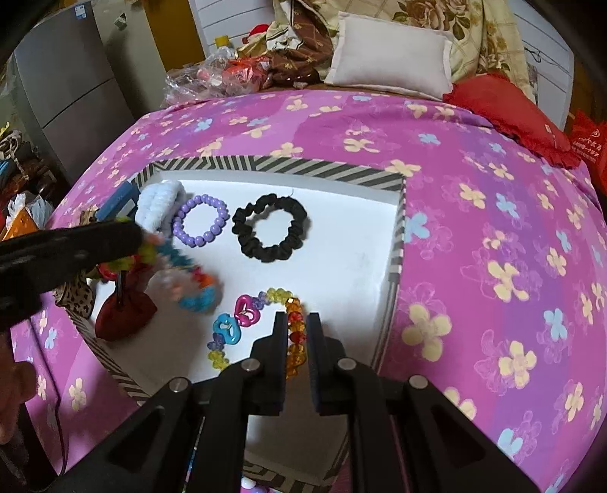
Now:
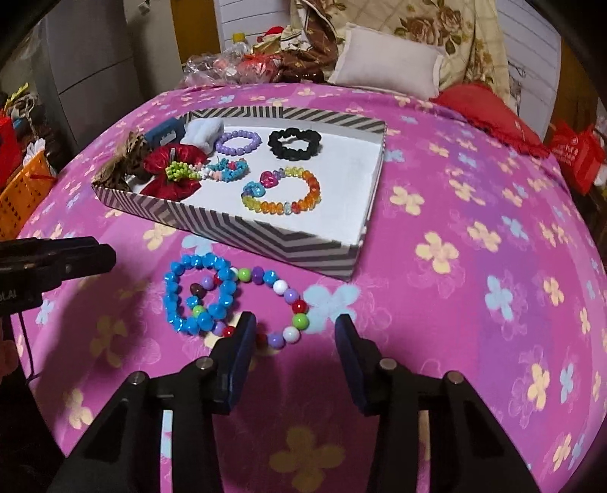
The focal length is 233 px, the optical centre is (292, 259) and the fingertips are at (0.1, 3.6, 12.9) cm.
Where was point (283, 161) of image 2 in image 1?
[255, 263]
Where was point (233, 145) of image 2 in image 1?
[192, 229]
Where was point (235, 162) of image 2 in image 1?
[195, 268]
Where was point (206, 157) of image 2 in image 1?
[161, 256]
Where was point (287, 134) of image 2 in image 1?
[260, 206]
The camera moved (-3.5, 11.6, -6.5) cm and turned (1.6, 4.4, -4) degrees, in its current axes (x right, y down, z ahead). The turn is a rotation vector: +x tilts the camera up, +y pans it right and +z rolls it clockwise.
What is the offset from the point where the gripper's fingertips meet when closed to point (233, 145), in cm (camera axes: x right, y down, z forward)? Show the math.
In image 1: (192, 229)
Lens distortion: too large to triangulate
Depth by eye ≈ 28.4 cm
Right of the camera ≈ -8.2 cm
Down from the camera ≈ -15.6 cm
From the fingertips = (right, down, depth) - fingertips = (-8.2, -15.6, 28.4) - (0.1, 3.6, 12.9) = (-8.3, -19.2, 15.5) cm
Is that point where the fingertips would close? no
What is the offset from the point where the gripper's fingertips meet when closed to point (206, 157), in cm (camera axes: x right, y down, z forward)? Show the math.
In image 1: (161, 256)
Lens distortion: too large to triangulate
Depth by eye ≈ 25.3 cm
Right of the camera ≈ -10.6 cm
Down from the camera ≈ -12.5 cm
From the fingertips = (right, down, depth) - fingertips = (-10.6, -12.5, 25.3) - (0.1, 3.6, 12.9) = (-10.7, -16.1, 12.4) cm
Is that point where the fingertips would close? no
